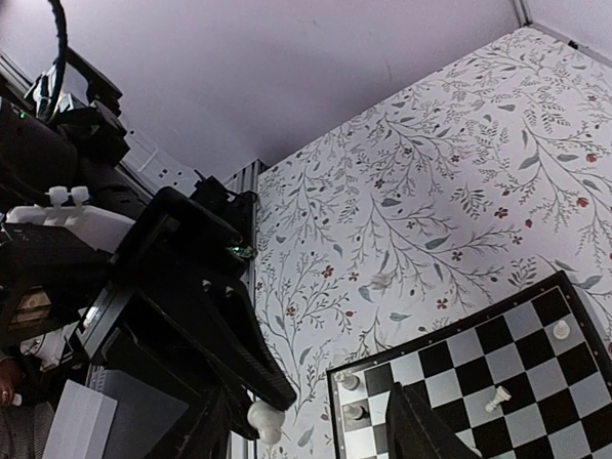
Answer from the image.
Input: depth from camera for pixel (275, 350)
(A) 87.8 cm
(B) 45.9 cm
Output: (B)
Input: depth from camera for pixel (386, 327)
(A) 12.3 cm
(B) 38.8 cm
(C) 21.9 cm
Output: (B)
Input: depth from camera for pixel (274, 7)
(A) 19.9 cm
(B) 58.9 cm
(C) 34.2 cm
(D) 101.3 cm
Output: (B)
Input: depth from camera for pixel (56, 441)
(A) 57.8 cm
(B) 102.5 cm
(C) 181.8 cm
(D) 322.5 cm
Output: (A)
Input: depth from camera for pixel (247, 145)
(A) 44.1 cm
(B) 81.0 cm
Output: (B)
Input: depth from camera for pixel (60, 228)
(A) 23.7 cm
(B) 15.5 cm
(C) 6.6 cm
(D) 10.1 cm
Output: (D)
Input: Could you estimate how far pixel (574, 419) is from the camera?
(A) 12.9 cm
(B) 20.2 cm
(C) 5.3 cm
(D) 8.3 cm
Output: (B)
